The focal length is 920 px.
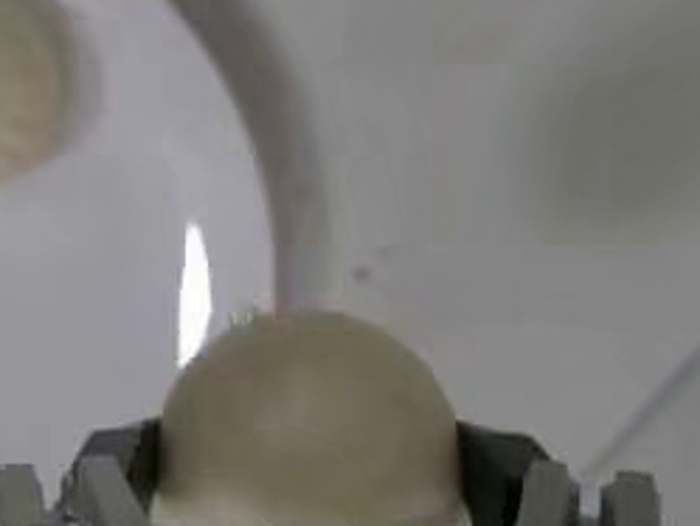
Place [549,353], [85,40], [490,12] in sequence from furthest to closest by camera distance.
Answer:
1. [549,353]
2. [490,12]
3. [85,40]

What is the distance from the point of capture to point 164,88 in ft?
1.252

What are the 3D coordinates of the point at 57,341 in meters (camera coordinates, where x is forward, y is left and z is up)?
(0.417, 0.136, -0.036)

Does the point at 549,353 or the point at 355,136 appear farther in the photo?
the point at 549,353

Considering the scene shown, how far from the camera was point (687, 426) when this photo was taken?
1.631 ft

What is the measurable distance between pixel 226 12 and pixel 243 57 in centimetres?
2.1

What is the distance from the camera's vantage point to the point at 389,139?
0.426 metres

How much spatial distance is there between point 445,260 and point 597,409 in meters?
0.116

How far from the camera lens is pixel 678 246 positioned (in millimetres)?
468

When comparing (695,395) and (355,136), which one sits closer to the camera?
(355,136)

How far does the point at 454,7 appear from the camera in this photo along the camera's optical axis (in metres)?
0.414

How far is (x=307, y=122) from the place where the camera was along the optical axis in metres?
0.416

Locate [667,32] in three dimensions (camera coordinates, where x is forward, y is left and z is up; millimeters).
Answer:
(436, -146, 107)

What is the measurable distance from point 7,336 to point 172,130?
12.4cm

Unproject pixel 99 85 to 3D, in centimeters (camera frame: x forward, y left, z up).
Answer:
(38.1, 10.7, 7.5)

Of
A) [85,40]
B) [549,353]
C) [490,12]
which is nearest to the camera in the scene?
[85,40]

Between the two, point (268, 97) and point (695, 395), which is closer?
point (268, 97)

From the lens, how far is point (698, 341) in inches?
19.00

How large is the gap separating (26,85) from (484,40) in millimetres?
204

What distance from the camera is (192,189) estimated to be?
40.2 centimetres

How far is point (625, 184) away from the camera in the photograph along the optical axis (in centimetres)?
45.4

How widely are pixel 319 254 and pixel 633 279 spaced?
0.518 ft

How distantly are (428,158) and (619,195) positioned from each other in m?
0.097
